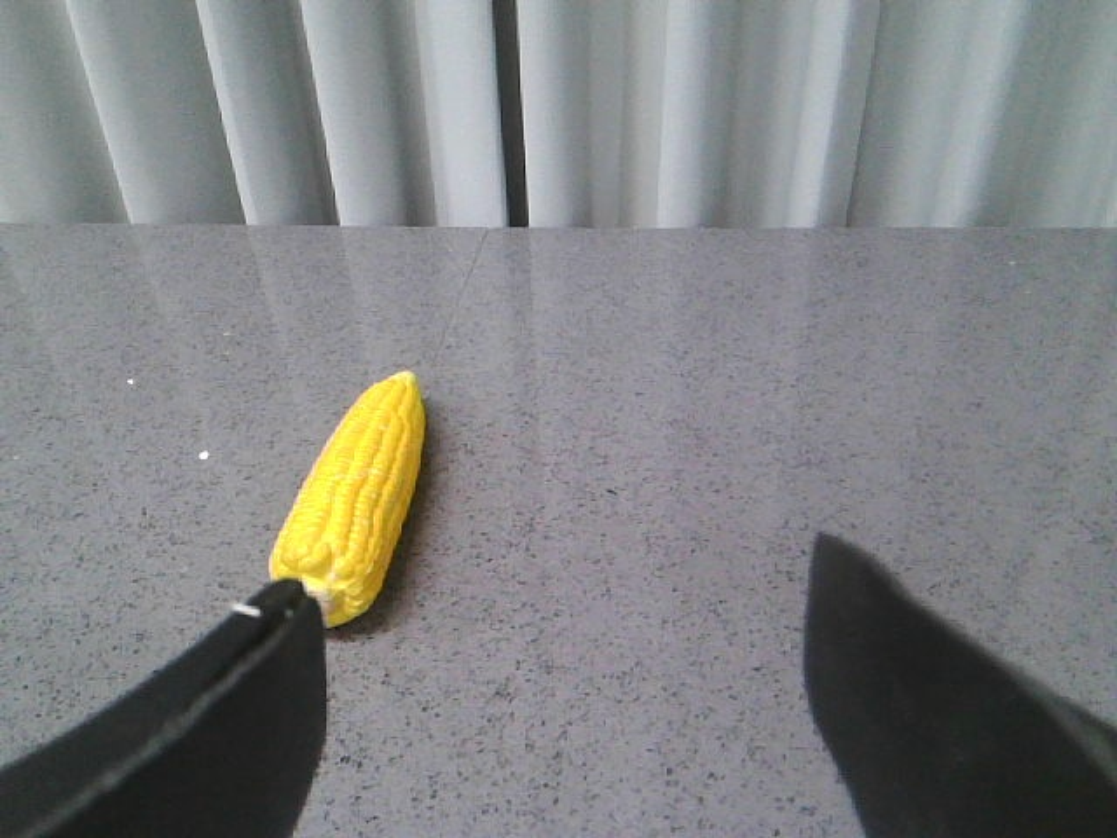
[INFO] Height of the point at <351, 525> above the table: 0.045 metres
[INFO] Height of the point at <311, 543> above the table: 0.047 metres
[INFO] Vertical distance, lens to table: 0.287 metres
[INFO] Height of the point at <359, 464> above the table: 0.048 metres
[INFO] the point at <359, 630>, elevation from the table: 0.000 metres
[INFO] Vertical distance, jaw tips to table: 0.196 metres
